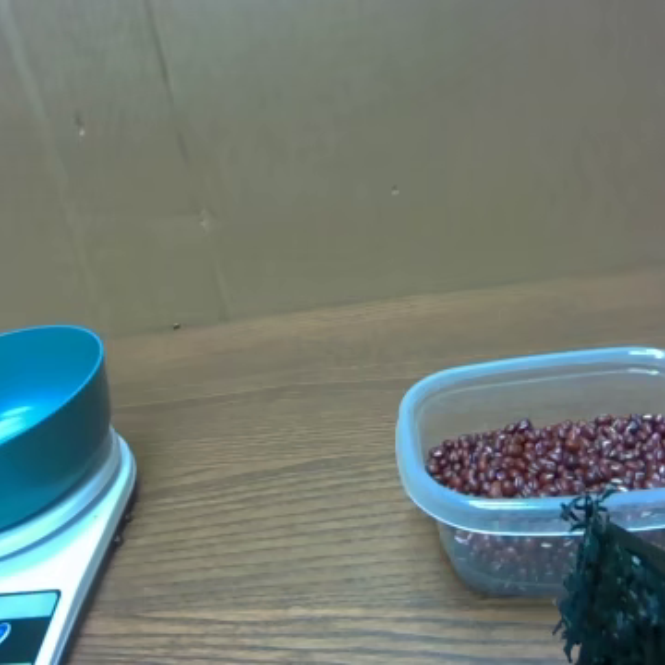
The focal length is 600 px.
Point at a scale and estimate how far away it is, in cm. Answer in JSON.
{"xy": [56, 547], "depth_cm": 34.4}
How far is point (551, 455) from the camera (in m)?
0.31
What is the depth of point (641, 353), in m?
0.32
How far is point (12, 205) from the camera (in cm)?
62.5
